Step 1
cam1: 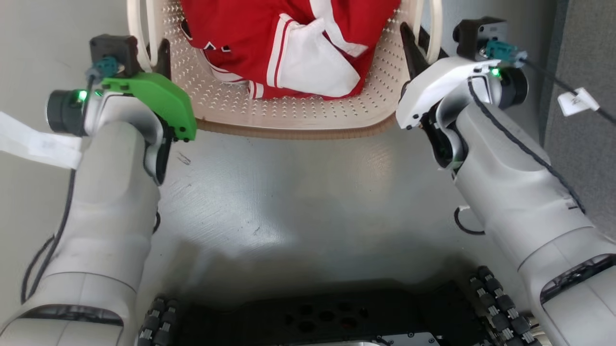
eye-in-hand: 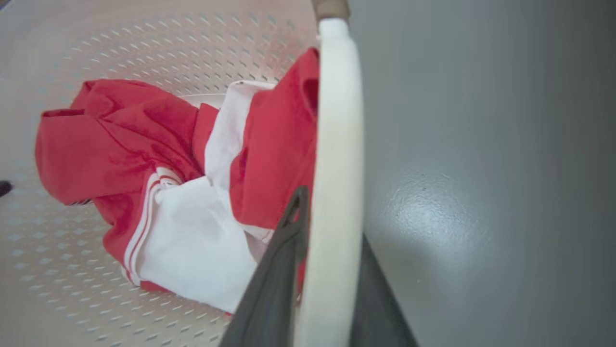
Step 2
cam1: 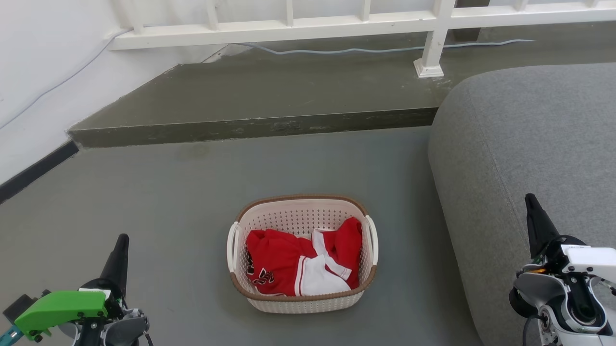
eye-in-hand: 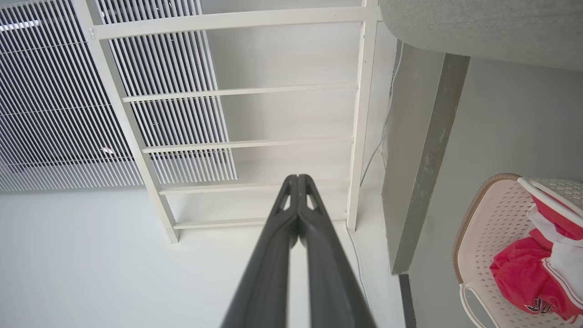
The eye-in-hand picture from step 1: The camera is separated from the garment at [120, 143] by 170 millimeters.
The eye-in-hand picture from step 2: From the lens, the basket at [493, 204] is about 413 millimeters away.
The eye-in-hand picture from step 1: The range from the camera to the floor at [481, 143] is 173 millimeters.
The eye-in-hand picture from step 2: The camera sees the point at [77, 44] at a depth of 752 millimeters.
